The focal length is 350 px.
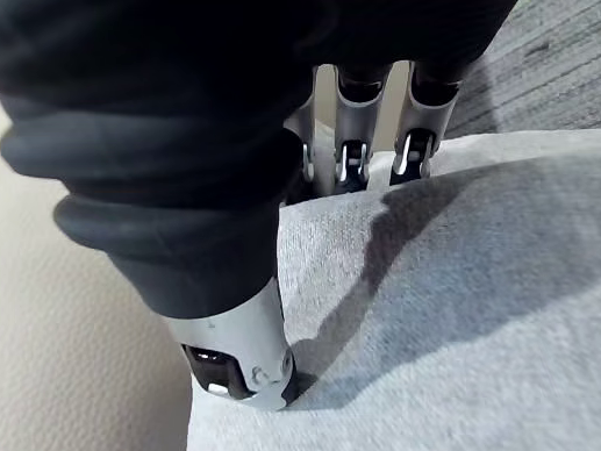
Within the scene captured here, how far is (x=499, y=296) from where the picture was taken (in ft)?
0.287

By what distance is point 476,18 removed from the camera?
0.063 metres

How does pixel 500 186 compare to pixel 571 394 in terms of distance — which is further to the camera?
pixel 500 186

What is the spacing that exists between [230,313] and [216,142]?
1.53 inches

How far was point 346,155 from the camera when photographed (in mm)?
149

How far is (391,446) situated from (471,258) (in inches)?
2.08

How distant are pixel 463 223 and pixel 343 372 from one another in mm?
55

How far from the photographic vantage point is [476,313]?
0.089m

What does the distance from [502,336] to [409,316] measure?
0.075 feet

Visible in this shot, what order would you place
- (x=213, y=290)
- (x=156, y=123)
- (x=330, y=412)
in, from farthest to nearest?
(x=330, y=412)
(x=213, y=290)
(x=156, y=123)

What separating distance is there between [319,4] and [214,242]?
4.0 cm

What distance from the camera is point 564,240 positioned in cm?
8.5

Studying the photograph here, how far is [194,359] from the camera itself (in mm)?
83

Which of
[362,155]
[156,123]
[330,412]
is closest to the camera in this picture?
[156,123]

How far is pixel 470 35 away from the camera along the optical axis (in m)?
0.068

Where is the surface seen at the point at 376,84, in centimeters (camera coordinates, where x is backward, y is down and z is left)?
(-13.1, -5.2, -2.8)

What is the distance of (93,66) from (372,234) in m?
0.086

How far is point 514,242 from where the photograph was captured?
91mm

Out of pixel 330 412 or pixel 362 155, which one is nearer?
pixel 330 412

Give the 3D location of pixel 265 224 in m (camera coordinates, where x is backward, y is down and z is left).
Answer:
(-0.068, 0.000, 0.007)

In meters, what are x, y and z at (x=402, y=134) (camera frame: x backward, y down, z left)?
(-0.132, -0.034, -0.038)

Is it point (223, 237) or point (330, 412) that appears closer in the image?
point (223, 237)

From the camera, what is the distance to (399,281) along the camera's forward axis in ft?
0.332
